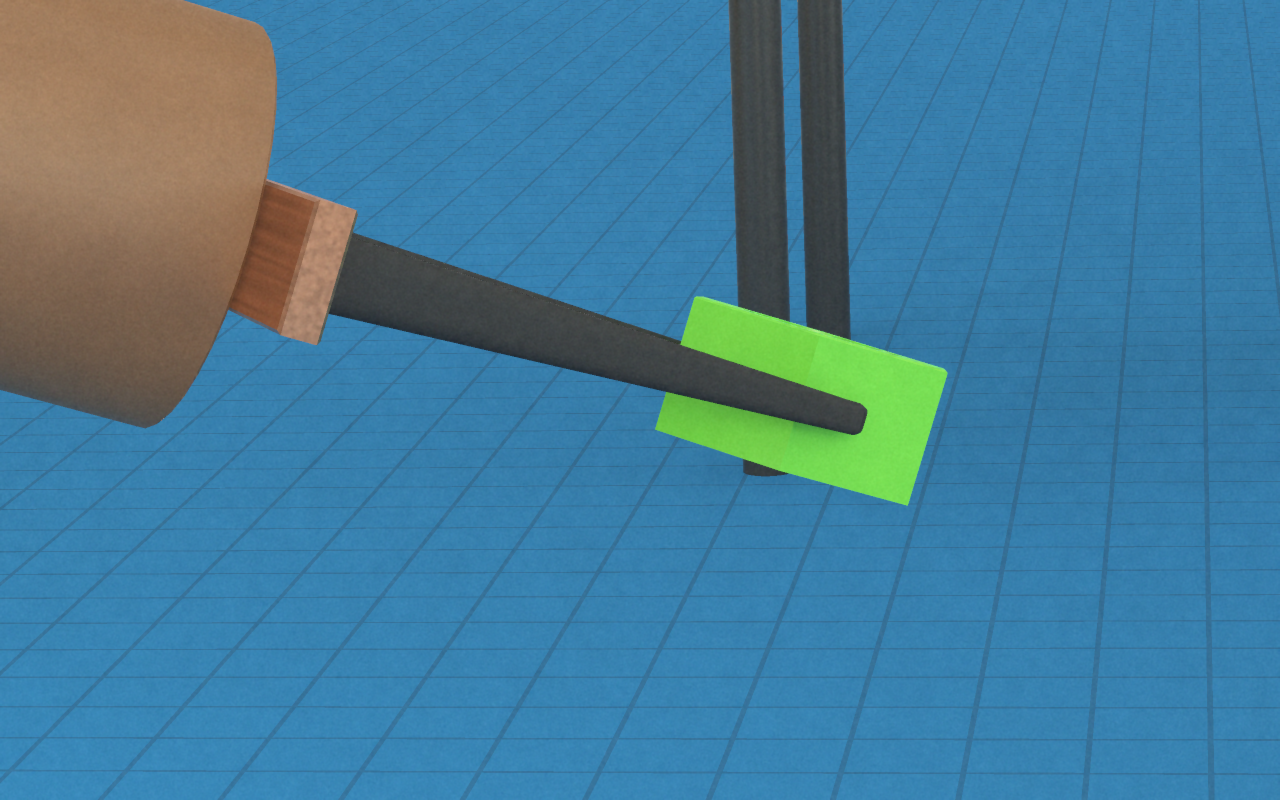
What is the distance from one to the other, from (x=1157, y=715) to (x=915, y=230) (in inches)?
52.84

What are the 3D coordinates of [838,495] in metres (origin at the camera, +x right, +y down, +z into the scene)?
(0.104, 0.050, 2.165)

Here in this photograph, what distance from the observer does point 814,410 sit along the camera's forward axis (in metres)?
0.581

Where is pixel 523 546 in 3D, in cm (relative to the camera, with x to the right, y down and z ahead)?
(-5.9, 7.4, 207.4)

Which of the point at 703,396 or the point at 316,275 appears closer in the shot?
the point at 316,275

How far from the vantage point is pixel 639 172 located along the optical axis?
3.399 meters

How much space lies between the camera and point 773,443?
0.589m

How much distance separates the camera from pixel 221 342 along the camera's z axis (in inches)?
105.58

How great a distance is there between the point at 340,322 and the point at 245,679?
3.024 ft

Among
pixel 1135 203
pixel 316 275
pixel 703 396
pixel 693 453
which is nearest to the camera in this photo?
pixel 316 275

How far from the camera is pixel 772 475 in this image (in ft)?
7.276

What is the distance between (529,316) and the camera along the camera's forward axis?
55.1 cm

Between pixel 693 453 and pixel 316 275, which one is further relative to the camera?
pixel 693 453

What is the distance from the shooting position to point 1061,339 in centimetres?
258.5

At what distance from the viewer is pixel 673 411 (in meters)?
0.599

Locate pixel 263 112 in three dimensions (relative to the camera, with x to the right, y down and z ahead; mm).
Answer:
(-51, -39, 552)

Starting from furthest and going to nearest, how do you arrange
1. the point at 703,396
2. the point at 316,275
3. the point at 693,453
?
1. the point at 693,453
2. the point at 703,396
3. the point at 316,275

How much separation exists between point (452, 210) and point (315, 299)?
8.870 feet

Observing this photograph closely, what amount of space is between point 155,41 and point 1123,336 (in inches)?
81.52

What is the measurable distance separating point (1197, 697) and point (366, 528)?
53.8 cm

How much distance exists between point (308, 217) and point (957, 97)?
3.319m

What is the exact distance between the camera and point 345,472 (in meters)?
2.266
